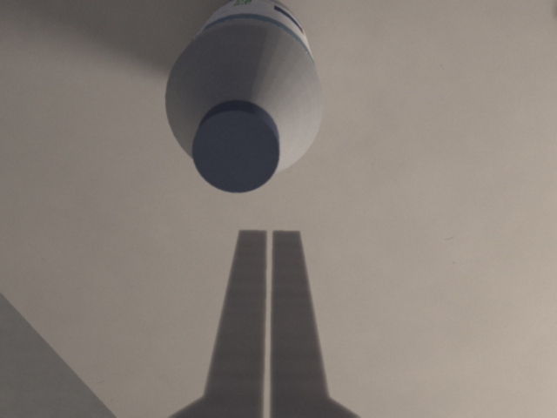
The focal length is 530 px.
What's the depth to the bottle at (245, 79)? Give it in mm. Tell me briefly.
The camera sees the bottle at (245, 79) at a depth of 196 millimeters.

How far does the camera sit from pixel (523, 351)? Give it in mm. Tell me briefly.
Pixel (523, 351) appears at a camera distance of 457 millimeters.

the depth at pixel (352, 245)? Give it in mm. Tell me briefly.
Pixel (352, 245) has a depth from the camera of 406 millimeters.

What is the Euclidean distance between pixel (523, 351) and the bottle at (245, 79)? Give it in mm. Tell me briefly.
The bottle at (245, 79) lies at a distance from pixel (523, 351) of about 385 millimeters.

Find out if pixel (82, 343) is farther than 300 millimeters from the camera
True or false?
True.

